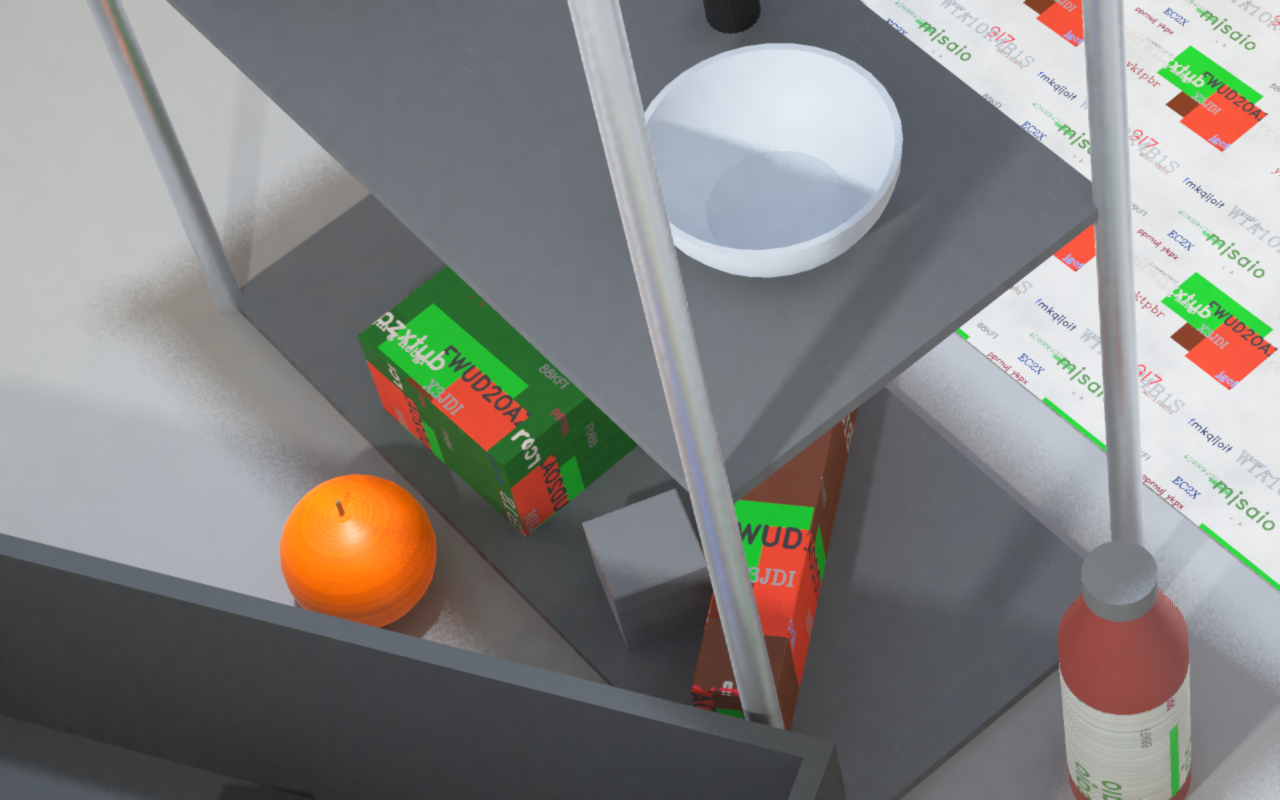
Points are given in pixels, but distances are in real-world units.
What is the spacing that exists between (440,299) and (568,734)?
0.297 metres

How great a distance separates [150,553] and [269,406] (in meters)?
0.097

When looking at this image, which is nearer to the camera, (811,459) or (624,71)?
(624,71)

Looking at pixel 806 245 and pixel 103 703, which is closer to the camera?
pixel 806 245

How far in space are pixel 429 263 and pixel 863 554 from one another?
0.938 feet

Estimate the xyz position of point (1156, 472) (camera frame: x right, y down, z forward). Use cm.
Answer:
(41.6, 5.8, 260.5)

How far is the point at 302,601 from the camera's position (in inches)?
58.58

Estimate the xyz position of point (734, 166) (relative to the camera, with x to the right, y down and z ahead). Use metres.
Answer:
(0.037, -0.090, 1.251)

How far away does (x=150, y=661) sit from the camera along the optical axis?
55.19 inches

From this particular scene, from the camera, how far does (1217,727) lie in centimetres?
142.4

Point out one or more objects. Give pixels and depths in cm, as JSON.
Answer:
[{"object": "bowl", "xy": [774, 157], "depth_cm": 125.0}, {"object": "box", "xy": [488, 402], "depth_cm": 149.6}]

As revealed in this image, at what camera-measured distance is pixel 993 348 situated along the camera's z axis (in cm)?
269.8

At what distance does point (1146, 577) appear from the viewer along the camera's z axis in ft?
4.192

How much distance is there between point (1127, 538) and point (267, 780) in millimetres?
402

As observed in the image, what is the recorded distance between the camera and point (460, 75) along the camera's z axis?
1.304m

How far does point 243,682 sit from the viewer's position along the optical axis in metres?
1.385

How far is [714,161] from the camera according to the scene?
1249 mm

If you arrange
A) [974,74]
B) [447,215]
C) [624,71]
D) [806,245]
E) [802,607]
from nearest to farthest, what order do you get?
1. [624,71]
2. [806,245]
3. [447,215]
4. [802,607]
5. [974,74]
